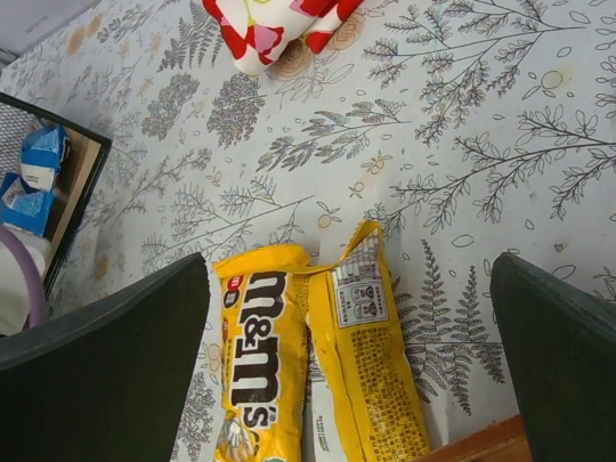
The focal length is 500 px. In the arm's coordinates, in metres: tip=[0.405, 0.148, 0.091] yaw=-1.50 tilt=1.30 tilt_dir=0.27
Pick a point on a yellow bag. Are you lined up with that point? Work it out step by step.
Yellow bag: pixel (264, 294)
Spot straight below the gripper: (466, 303)
Offset right in the picture: about -0.103 m
Offset up in the picture: about 0.012 m
Picture right, in the arm's axes = (cos(yaw), sin(yaw)) = (cos(-1.50), sin(-1.50)) = (0.071, -0.997)
Picture up, in the arm's axes = (-sin(yaw), cos(yaw)) = (0.997, 0.071)
Move = offset right * picture right + offset up * picture up = -0.103 * (0.071, -0.997) + 0.012 * (0.997, 0.071) = (0.005, 0.104) m
Target = tip + move = (0.405, 0.148) + (0.005, 0.104) = (0.410, 0.252) m
Length of the move = sqrt(0.005^2 + 0.104^2) = 0.104 m
Lined up (within 0.02 m)? 0.104 >= 0.02, so no
